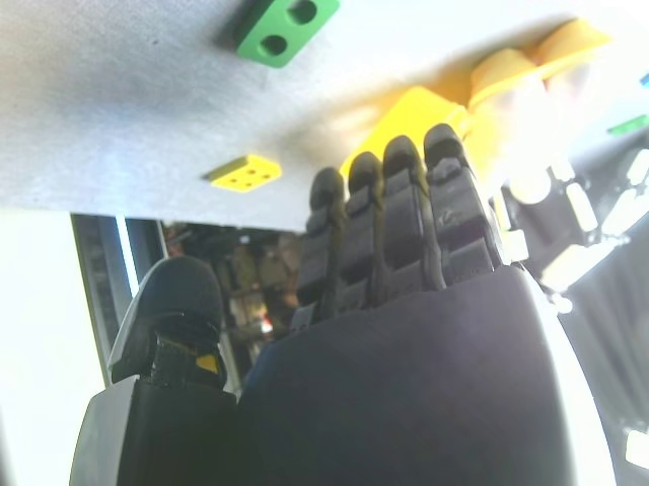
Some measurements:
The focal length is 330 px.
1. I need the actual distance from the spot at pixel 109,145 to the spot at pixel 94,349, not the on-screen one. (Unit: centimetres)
About 29.1 centimetres
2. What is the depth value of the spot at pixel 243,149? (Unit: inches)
About 9.5 inches
